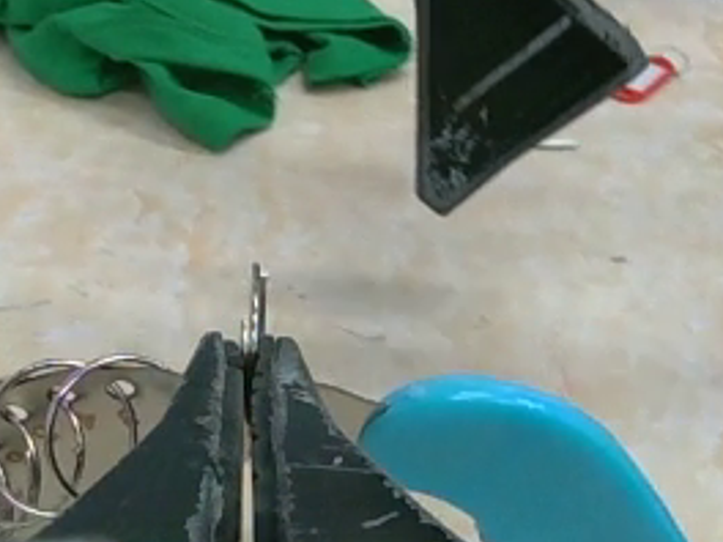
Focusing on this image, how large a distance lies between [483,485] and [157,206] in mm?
358

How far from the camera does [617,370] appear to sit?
0.43 metres

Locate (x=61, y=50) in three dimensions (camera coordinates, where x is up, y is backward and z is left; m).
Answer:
(0.120, -0.567, 0.164)

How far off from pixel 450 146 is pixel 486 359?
0.13 m

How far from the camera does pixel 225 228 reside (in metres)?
0.49

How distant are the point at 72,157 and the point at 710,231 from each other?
0.31 metres

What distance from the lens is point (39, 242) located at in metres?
0.48

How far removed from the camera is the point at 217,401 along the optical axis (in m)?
0.12

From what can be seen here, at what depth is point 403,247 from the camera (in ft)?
1.60

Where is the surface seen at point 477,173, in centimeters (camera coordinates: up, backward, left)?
(3.0, -32.8, -3.4)

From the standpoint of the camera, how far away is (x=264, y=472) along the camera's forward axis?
9.8cm

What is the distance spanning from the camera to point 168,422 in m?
0.11

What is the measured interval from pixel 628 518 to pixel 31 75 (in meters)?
0.50

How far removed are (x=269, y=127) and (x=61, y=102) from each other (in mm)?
119

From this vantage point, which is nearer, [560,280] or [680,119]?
[560,280]

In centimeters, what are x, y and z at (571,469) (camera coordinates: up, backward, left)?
(-3.1, -17.1, -3.2)

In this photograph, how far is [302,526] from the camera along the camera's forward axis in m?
0.09

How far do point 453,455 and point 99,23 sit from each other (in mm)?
439

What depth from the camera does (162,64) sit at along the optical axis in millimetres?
539
